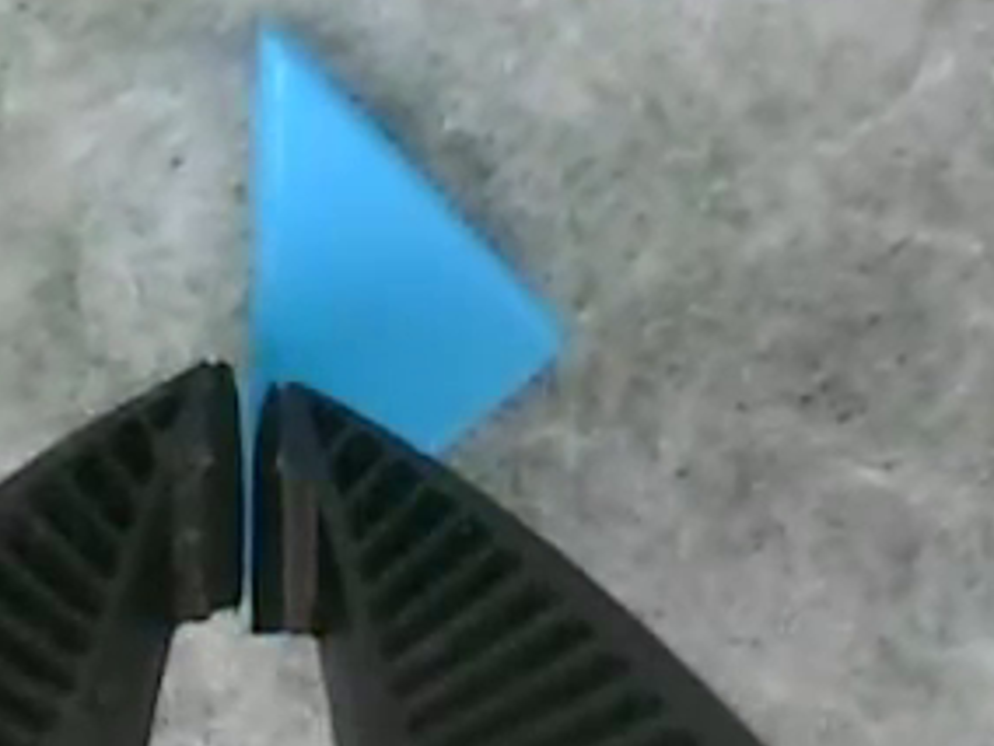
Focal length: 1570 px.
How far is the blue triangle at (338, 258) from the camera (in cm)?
12.7
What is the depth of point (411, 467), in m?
0.11
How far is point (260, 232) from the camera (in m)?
0.12
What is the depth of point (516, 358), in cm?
12.6
